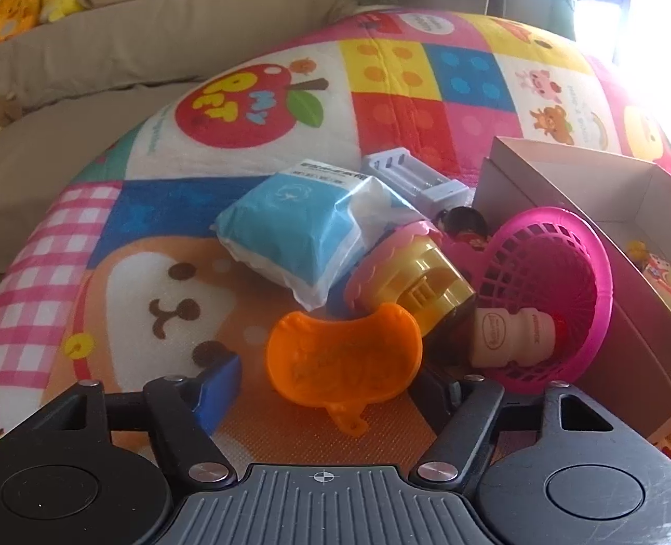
The camera sees the point at column 10, row 117 at a depth of 80.5 cm.
The range from the camera to the point at column 199, row 245 is 23.7 cm.
The vector from the point at column 277, row 245 to the point at column 199, row 245 has a length of 7.9 cm.
